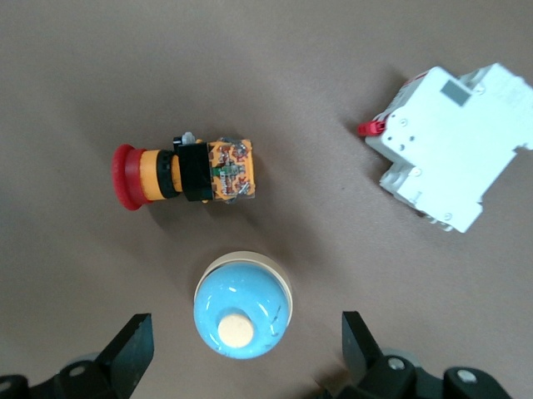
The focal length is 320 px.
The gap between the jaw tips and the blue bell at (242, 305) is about 0.017 m.
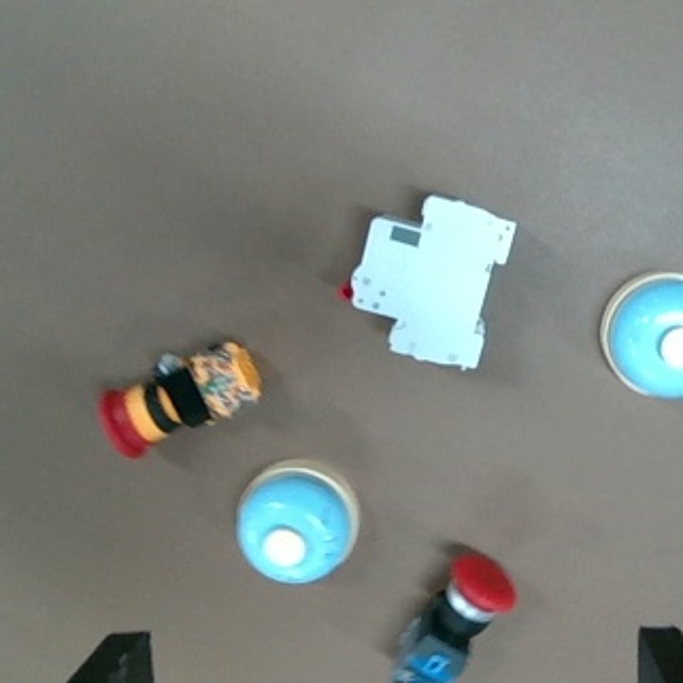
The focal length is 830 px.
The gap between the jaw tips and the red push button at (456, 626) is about 0.278 m.
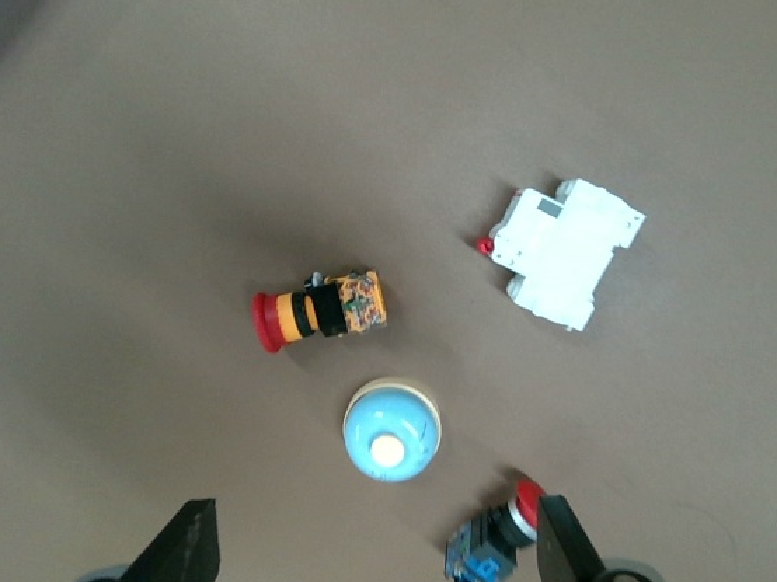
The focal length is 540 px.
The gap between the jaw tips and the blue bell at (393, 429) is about 0.160 m.
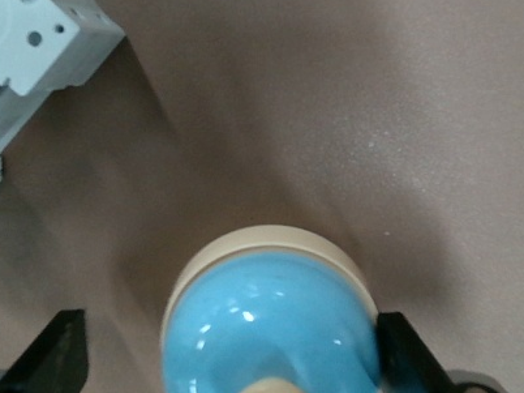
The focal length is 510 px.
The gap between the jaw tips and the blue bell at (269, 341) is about 0.049 m.
